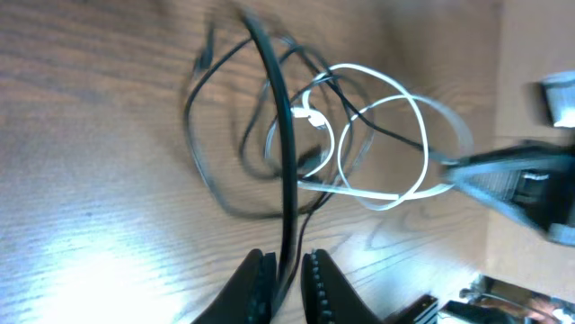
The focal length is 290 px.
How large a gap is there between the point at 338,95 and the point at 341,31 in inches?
3.30

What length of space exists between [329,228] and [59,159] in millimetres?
307

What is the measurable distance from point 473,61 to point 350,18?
0.443m

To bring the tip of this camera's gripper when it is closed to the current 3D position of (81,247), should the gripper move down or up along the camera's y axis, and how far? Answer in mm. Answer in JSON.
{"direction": "down", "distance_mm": 32}

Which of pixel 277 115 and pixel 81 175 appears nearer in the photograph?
pixel 81 175

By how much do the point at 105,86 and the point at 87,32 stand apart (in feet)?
0.129

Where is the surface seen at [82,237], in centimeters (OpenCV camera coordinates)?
(-16.0, 5.7, 22.3)

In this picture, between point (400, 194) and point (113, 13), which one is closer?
point (113, 13)

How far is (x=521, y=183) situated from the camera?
0.244m

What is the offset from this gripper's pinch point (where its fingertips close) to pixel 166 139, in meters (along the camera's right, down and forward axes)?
(-0.107, -0.054, 0.161)

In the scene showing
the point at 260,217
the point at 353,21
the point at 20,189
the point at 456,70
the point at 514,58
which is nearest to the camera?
the point at 20,189

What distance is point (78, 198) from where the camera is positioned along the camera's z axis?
0.719 ft

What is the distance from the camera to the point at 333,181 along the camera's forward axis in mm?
400

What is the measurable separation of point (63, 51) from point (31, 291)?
172mm

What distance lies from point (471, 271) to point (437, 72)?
0.558 m

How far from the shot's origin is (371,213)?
1.521 feet

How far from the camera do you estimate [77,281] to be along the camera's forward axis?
0.734ft

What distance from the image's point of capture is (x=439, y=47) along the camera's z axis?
563 millimetres

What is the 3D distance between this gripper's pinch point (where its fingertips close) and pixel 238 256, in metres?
0.235

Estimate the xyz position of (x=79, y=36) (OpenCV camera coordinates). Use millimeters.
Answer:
(-153, -92, 210)

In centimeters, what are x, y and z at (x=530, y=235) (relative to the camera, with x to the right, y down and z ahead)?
(65.1, 19.6, 78.0)

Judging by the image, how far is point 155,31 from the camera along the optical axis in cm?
24.2

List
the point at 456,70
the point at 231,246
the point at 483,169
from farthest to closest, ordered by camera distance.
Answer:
the point at 456,70 > the point at 231,246 > the point at 483,169

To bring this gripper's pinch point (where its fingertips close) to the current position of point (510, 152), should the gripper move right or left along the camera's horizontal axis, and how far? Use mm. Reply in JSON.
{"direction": "right", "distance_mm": 200}

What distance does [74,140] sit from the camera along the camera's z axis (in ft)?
0.702

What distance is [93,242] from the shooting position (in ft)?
0.748

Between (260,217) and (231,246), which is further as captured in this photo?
(260,217)
